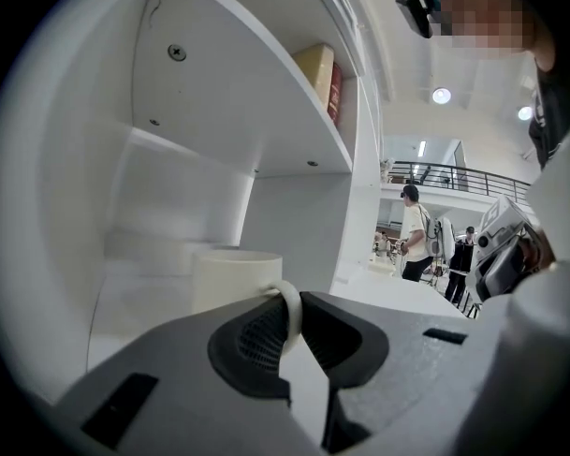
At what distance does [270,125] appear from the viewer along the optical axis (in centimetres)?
13.5

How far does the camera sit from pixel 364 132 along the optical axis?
0.365m

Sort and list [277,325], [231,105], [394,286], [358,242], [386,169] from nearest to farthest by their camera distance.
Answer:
[277,325], [231,105], [394,286], [386,169], [358,242]

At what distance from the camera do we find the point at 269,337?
0.075 m

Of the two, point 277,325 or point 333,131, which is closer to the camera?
point 277,325

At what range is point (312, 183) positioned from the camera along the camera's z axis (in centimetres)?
21.3

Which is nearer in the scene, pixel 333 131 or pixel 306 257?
pixel 333 131

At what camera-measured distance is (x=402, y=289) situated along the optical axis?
436 millimetres

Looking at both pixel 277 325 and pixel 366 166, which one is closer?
pixel 277 325

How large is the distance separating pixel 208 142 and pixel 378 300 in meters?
0.536

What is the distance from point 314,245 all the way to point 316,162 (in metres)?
0.120

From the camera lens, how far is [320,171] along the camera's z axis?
203 mm

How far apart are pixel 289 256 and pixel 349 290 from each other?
291mm

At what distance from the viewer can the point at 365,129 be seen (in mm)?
351

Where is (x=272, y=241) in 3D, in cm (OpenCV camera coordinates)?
(-2.2, 2.3, 24.8)

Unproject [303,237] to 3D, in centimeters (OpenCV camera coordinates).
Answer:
(2.8, 1.4, 21.1)

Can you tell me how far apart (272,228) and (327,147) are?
157 mm

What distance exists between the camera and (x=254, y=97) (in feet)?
0.319

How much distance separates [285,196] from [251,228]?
0.104 m

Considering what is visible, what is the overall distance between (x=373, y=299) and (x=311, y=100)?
1.512 ft

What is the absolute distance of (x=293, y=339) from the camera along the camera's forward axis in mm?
87

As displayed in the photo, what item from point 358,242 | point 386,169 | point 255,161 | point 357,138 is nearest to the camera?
point 357,138

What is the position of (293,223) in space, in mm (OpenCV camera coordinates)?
(13, -8, 225)
